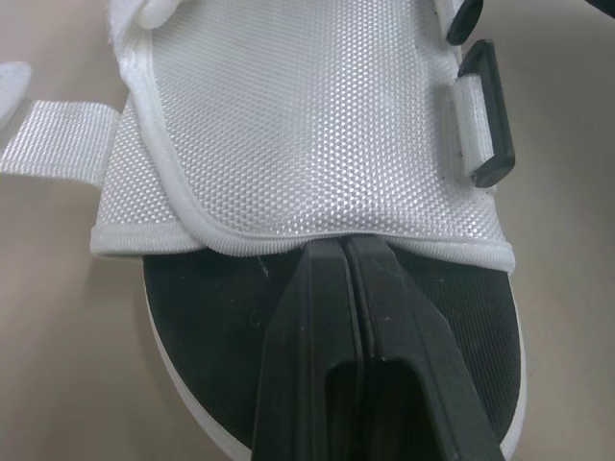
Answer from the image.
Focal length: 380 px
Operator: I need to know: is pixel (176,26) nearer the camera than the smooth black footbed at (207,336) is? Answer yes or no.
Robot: No
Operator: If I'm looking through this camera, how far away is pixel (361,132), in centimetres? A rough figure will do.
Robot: 10 centimetres
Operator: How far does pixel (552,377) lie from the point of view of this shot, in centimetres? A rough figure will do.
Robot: 10 centimetres
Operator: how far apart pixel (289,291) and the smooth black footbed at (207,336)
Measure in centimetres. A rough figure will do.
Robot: 3 centimetres
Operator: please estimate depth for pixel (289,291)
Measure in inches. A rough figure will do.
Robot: 3 inches
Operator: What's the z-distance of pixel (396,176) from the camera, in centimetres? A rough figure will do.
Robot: 10 centimetres
